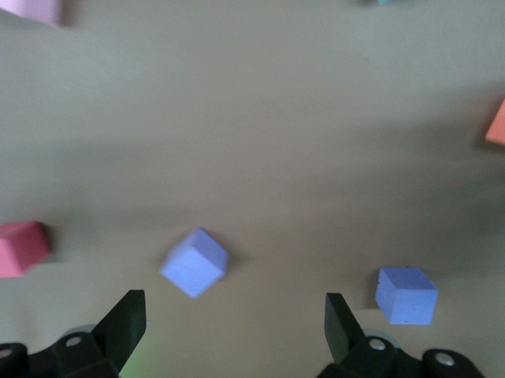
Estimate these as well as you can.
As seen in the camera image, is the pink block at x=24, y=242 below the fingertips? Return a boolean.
False.
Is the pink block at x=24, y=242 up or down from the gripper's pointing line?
To aim directly at the pink block at x=24, y=242, the end effector must shift, in its own frame, down.
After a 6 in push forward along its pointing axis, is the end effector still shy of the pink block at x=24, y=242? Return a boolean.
true
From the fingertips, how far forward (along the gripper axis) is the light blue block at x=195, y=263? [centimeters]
Roughly 23.6 cm ahead of the tips.
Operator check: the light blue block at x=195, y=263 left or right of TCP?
Left, I think.
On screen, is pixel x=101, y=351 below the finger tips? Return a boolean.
True.
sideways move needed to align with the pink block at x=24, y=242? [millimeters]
Best guess: 317 mm to the left.
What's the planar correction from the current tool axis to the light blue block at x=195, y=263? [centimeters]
Move the gripper 6.9 cm to the left and 5.3 cm down.
